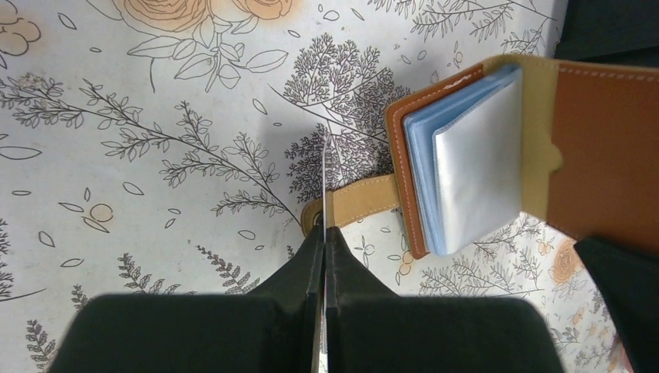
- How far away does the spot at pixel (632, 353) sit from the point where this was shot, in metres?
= 0.158
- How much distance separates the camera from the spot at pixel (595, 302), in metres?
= 0.353
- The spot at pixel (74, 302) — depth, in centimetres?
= 12.9
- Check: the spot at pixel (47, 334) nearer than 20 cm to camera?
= Yes.
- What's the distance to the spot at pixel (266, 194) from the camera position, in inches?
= 6.2
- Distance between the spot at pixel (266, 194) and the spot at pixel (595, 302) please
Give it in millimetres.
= 387
